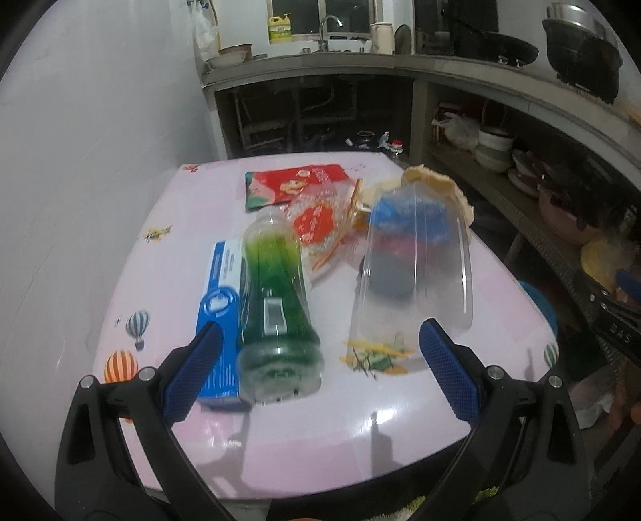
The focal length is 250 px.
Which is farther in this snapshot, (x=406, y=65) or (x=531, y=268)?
(x=406, y=65)

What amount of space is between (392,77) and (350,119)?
404mm

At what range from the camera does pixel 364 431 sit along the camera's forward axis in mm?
164

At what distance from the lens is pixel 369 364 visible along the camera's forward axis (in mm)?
211

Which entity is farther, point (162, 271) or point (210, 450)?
point (162, 271)

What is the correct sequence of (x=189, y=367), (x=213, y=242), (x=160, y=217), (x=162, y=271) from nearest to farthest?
(x=189, y=367) < (x=162, y=271) < (x=213, y=242) < (x=160, y=217)

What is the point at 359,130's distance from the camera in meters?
1.42

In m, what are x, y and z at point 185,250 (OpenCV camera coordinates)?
(-0.215, -0.009, 0.346)

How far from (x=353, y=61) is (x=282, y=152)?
33.07 inches

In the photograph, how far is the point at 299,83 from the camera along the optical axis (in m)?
1.03

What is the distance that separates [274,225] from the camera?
0.27m

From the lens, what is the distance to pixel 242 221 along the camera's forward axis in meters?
0.39

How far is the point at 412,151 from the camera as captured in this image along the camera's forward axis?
1.13m

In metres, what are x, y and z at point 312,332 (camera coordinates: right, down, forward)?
(-0.007, 0.059, 0.184)

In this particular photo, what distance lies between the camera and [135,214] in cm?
40.9

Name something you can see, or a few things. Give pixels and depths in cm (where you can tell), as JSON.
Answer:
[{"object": "blue carton", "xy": [219, 317]}, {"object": "pink table", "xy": [320, 433], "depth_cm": 16.6}, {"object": "clear plastic container", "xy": [416, 273]}, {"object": "white wall", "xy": [80, 180]}, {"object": "green plastic bottle", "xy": [278, 304], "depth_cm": 18.9}]

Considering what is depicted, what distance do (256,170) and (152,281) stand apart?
13.72 inches

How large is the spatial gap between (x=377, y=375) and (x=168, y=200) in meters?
0.54
